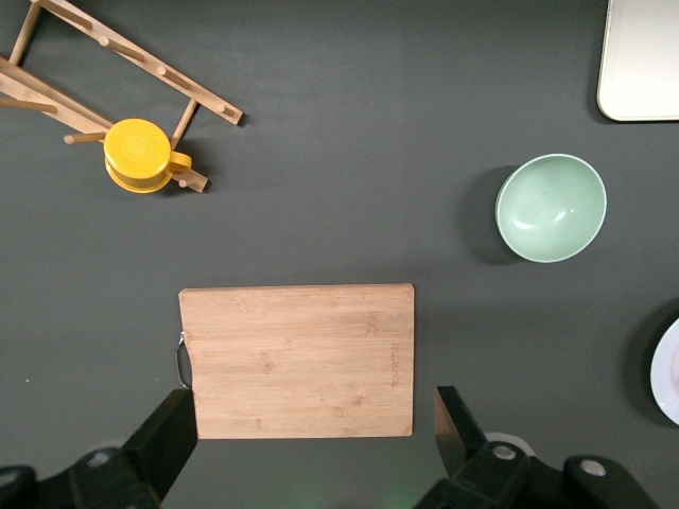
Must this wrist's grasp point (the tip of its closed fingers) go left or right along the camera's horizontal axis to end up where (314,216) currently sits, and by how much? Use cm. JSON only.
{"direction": "left", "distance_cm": 2.8}

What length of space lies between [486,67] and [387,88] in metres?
0.127

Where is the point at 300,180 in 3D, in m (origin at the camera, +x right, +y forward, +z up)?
(-0.056, 0.552, 0.105)

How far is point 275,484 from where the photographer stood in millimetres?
660

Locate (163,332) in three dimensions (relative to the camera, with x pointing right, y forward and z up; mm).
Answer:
(-263, 603, -108)

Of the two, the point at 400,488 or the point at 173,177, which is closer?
the point at 173,177

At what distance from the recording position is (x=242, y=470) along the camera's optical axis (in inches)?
25.79

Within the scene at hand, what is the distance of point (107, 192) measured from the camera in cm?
55.8

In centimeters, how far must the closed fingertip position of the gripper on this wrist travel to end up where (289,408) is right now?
48.4

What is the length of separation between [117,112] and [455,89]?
0.440 metres

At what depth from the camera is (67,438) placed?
64.6 centimetres

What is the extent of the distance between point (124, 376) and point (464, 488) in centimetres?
65.7

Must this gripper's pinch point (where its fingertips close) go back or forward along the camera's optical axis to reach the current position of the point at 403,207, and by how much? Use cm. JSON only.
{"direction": "forward", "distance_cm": 39.4}

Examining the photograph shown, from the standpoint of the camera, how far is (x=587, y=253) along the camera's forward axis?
1.866ft

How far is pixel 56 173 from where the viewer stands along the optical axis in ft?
1.815

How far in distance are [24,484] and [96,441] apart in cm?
67.9

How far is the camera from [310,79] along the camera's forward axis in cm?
52.3

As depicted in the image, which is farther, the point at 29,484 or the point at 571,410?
the point at 571,410

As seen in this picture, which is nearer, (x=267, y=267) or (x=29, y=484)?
(x=29, y=484)

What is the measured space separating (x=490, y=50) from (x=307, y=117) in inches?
9.67

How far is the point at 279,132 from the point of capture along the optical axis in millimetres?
538

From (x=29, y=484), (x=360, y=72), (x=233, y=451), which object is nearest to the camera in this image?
(x=29, y=484)

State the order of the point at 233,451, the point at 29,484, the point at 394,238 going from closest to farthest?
1. the point at 29,484
2. the point at 394,238
3. the point at 233,451

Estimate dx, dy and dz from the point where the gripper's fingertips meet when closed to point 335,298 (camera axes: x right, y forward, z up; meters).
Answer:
(0.001, 0.410, 0.007)

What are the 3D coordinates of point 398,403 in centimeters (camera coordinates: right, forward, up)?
(8.3, 61.0, -21.5)

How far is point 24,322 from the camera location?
1.977 feet

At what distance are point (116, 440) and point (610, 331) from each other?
30.44 inches
